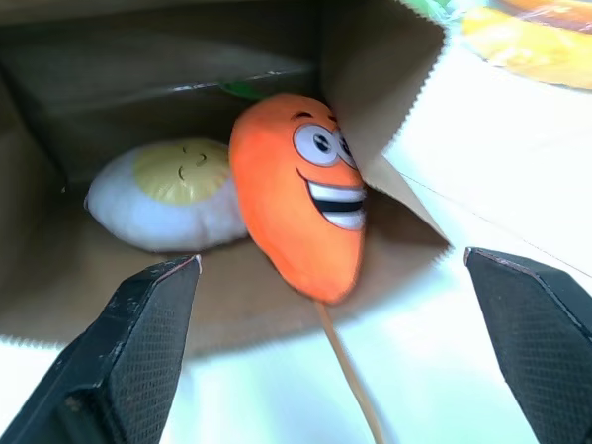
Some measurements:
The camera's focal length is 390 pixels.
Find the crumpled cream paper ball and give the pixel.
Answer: No crumpled cream paper ball in view, so I can't say.
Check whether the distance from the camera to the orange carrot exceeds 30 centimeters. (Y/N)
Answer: N
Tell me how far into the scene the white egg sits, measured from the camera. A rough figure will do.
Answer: about 19 centimeters
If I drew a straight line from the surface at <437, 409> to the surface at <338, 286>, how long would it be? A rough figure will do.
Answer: about 6 centimeters
